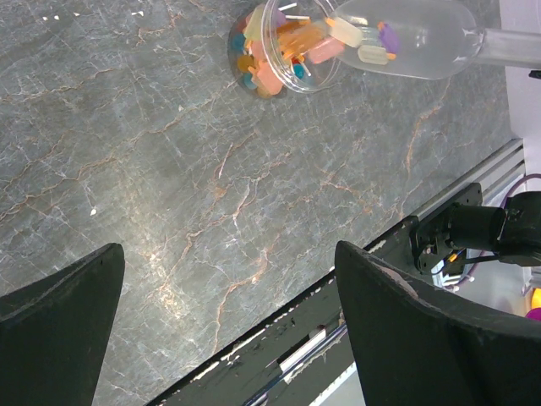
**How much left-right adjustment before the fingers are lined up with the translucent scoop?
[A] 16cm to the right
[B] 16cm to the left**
[A]

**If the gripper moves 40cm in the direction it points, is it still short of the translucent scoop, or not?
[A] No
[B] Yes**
[A]

